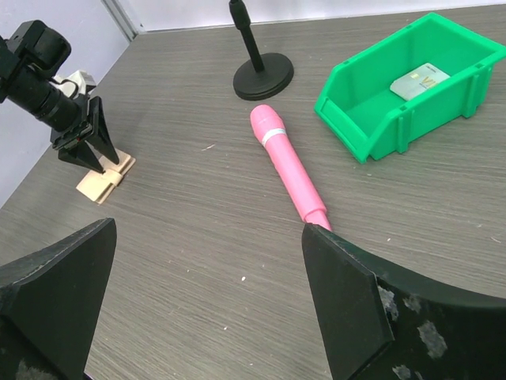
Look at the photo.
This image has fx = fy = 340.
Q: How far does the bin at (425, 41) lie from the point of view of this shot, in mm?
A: approximately 448 mm
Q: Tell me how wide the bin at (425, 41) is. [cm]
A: approximately 13.0 cm
